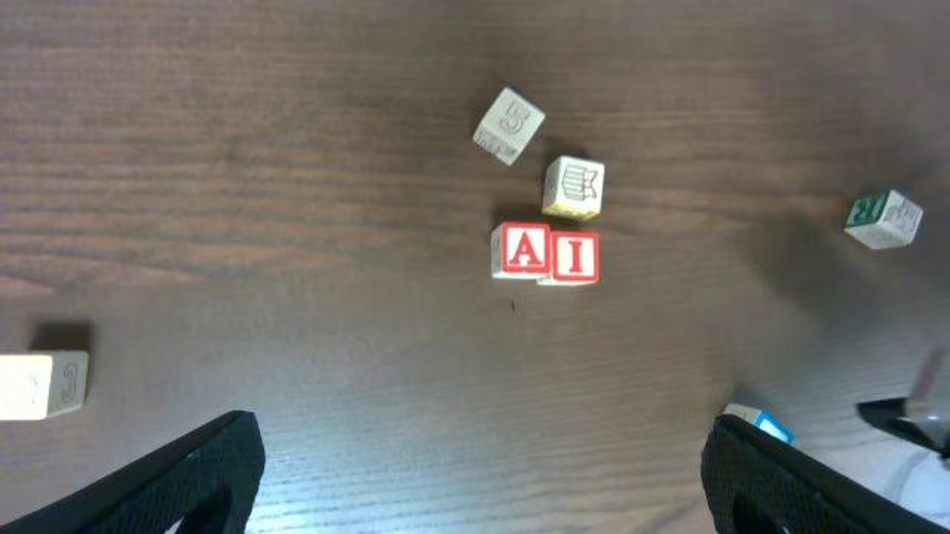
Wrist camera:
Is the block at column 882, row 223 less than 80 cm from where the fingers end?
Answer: Yes
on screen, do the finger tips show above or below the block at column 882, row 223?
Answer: Below
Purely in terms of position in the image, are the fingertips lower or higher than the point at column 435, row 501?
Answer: Higher
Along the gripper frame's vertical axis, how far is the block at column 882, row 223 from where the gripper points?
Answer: 4.8 cm down
